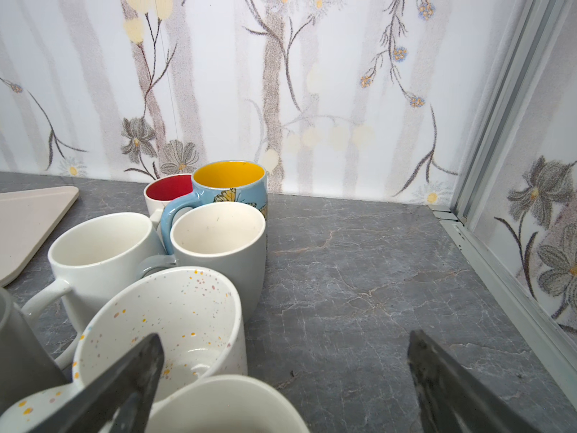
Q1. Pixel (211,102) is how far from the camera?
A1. 19.0in

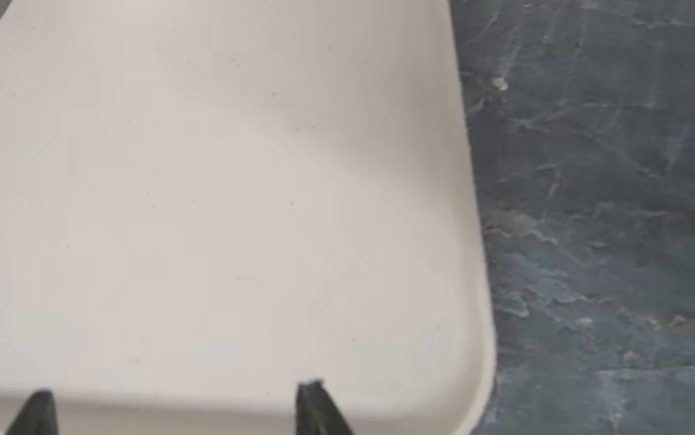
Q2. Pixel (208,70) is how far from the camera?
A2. 8.4in

